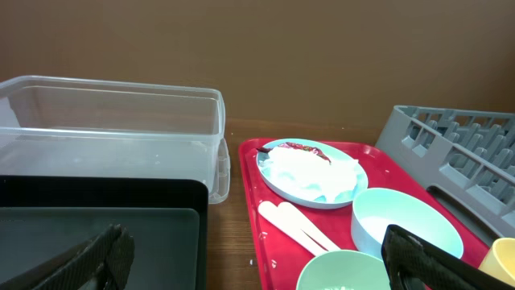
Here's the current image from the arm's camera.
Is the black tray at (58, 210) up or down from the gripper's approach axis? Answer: down
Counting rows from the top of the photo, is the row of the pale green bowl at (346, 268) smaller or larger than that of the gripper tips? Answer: larger
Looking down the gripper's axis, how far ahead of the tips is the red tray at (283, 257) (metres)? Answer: 0.138
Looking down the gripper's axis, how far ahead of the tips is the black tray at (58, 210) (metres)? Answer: 0.173
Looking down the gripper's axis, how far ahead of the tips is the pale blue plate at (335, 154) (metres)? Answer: 0.366
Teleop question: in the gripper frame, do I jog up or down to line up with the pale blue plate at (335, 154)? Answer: down
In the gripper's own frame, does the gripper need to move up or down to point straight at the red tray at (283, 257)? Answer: down
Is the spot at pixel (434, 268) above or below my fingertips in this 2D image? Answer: below
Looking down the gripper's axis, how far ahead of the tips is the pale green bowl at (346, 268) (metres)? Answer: 0.104
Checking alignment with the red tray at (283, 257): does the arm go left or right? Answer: right
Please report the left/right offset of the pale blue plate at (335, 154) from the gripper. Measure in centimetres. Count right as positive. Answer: 14.6
